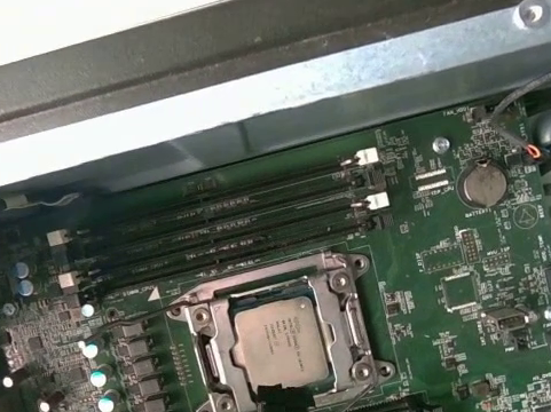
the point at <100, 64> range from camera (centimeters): 7.4
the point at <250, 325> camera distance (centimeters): 21.8
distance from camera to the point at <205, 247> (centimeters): 22.5
